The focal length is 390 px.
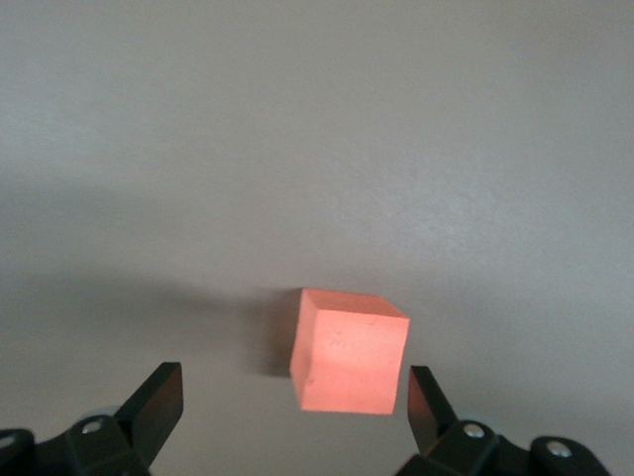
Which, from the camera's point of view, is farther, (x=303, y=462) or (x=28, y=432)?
(x=303, y=462)

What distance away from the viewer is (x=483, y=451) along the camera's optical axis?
0.10 metres

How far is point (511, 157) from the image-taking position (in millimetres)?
297

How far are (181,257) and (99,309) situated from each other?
0.06 metres

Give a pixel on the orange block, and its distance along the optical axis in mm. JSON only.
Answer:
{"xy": [349, 349], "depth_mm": 226}

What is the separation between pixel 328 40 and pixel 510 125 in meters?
0.15

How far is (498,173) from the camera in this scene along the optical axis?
0.972 feet

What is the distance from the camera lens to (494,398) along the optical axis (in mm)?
313

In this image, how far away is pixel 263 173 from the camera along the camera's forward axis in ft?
0.87

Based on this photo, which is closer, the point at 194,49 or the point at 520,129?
the point at 194,49

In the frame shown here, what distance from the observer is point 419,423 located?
13.4 cm

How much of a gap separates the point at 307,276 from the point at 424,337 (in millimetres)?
104

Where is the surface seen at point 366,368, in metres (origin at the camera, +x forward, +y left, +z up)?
(0.229, -0.027, -0.075)

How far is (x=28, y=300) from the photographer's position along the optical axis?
0.811 feet

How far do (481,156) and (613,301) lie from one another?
17.6 centimetres

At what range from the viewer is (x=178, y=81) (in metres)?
0.25

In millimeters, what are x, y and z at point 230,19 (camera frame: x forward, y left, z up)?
(254, 60, 148)
